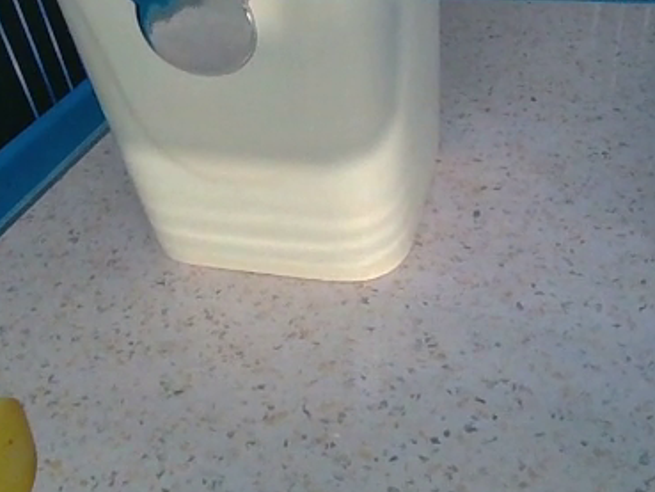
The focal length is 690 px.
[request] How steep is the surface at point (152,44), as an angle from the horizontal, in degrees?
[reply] 85 degrees
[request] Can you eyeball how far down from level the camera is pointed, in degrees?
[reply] 41 degrees
